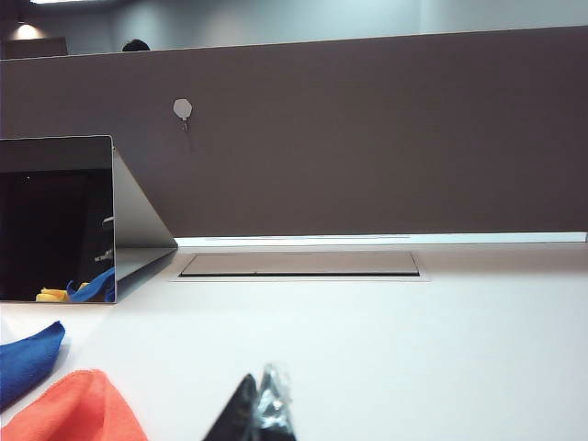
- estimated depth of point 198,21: 378 centimetres
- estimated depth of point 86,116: 72 centimetres
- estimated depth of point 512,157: 68 centimetres
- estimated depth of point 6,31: 420 centimetres
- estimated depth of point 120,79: 70 centimetres
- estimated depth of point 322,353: 45 centimetres
